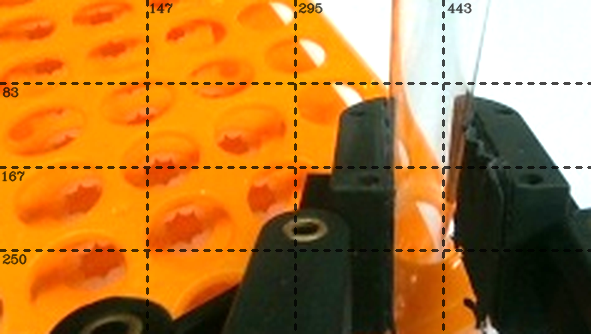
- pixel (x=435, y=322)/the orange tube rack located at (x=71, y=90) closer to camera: pixel (x=435, y=322)
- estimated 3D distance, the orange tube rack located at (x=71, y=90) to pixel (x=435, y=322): 11.1 centimetres
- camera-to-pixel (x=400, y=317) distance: 10.5 centimetres
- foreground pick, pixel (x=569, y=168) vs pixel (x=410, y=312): pixel (x=410, y=312)
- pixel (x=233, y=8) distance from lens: 17.6 centimetres
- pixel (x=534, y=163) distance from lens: 7.6 centimetres
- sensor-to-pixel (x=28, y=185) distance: 13.3 centimetres
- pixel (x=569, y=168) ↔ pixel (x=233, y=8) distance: 13.1 centimetres
